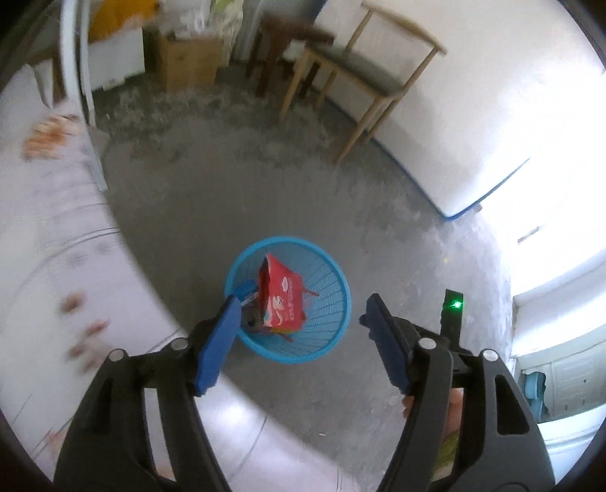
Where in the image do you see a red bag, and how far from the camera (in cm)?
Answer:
(282, 299), 46 cm
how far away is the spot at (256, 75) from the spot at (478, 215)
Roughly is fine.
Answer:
I get 185 cm.
